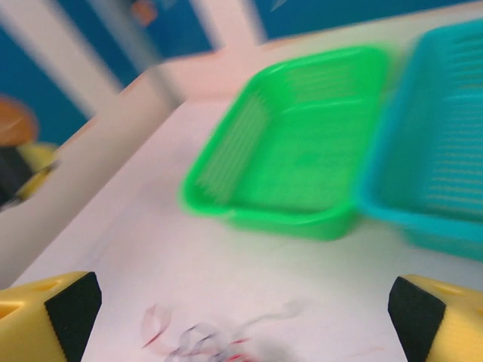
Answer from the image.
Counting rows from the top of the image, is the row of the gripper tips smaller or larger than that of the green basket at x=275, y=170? larger
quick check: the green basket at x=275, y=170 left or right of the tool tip right
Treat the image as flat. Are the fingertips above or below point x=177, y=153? below
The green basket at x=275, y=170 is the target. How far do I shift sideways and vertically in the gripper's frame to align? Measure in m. right: 0.057 and down: 0.144
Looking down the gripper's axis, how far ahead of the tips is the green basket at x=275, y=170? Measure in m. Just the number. 0.404
